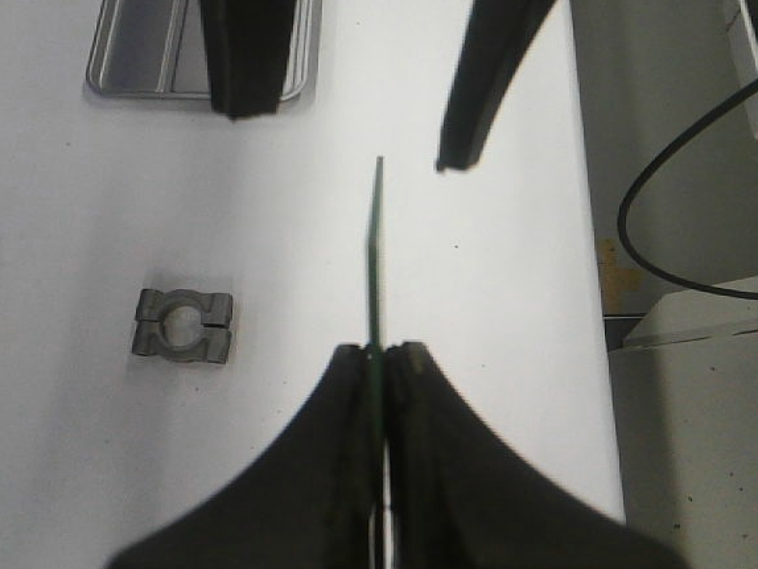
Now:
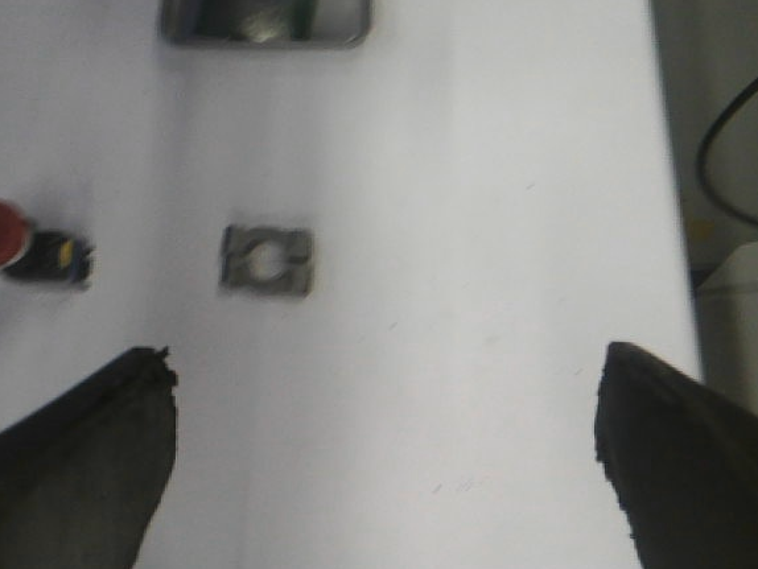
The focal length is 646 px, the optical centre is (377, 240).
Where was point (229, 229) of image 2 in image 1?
[144, 291]
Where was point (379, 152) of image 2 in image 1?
[304, 213]
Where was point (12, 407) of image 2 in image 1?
out of view
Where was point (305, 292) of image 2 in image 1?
[222, 361]
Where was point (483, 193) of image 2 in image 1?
[409, 255]
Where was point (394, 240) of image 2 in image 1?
[318, 303]
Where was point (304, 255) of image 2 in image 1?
[224, 319]
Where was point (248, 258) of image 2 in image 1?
[164, 323]
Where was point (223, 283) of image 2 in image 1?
[135, 352]
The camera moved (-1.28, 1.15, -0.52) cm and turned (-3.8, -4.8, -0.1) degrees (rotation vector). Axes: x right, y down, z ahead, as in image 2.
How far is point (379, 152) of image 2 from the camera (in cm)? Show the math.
In image 1: (304, 213)
Lens distortion: small
With the camera's turn undone = (304, 213) rotated by (3.8, 4.8, 0.1) degrees = (358, 170)
Parallax in x = 358 − 379 = -21 px
Pixels from centre = 358 − 377 = -19 px
Depth = (focal length × move right − pixels from centre × move ahead) ÷ parallax = (646 × (-1.28) − (-19) × (-0.52)) ÷ (-21) = (-826.88 − 9.88) ÷ (-21) = -836.76 ÷ (-21) = 39.8 cm
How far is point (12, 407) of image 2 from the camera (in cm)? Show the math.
In image 1: out of view, so can't triangulate
Depth ≈ 38.0 cm
